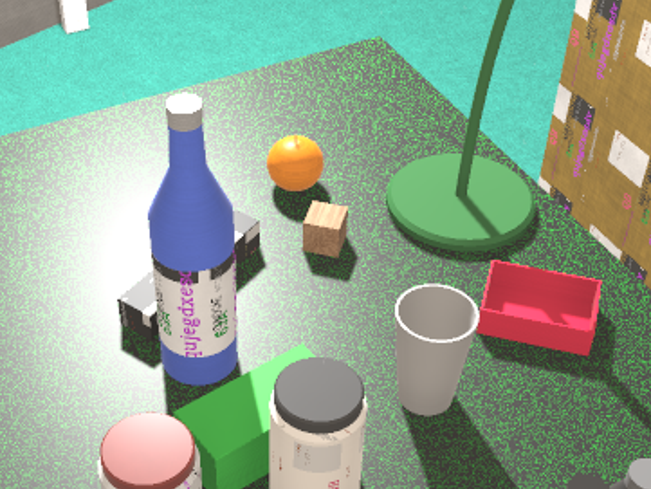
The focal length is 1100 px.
[request] Which sits further from the lens, the cup at (431, 359) or the tray at (540, 307)?
[reply] the tray
[request] What distance separates pixel (26, 177) from the camera, in mm?
[reply] It's 1297 millimetres away.
[request] What is the distance between the camera and the jar at (316, 441), in mm?
[reply] About 863 millimetres.
[request] What is the distance between the camera and pixel (590, 417), in mm?
[reply] About 1050 millimetres from the camera.
[request] the camera and pixel (430, 394) less than 2200 millimetres apart? True or false?
[reply] True
[request] Need the farther of pixel (253, 197) and pixel (374, 432) from the camera.
[reply] Farther: pixel (253, 197)
[request] Give me the range from the camera to pixel (482, 83). (in mm)
[reply] Its depth is about 1162 millimetres.
[request] what depth is pixel (473, 412) at
(in mm)
[reply] Somewhere near 1049 millimetres.
